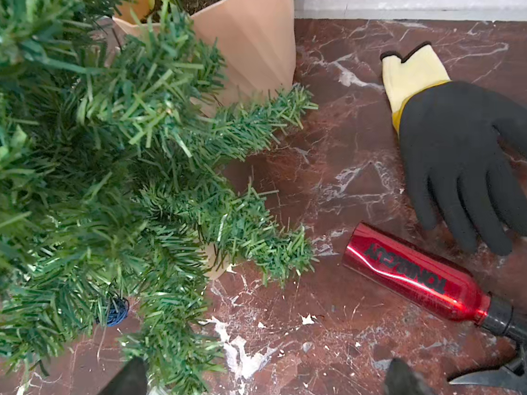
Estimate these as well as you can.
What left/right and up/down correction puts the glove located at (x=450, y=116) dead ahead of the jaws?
Approximately 19.7 centimetres to the right and 0.3 centimetres up.
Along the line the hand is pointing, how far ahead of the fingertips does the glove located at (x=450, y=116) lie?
It's 27.4 centimetres.
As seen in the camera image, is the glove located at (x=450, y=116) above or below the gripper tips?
The glove located at (x=450, y=116) appears above the gripper tips in the camera image.
